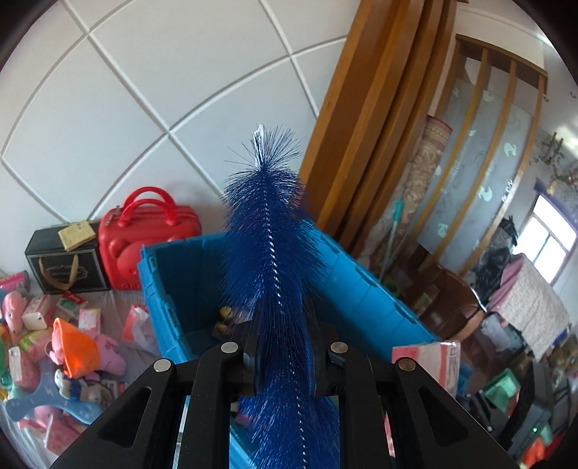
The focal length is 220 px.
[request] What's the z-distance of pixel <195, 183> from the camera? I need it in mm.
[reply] 637 mm
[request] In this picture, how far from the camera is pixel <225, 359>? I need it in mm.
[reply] 71 mm
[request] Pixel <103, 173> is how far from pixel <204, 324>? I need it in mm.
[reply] 516 mm
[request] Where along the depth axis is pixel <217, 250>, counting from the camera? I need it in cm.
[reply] 44.7 cm
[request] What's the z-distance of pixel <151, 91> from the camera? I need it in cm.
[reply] 39.0 cm
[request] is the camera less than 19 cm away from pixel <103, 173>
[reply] no
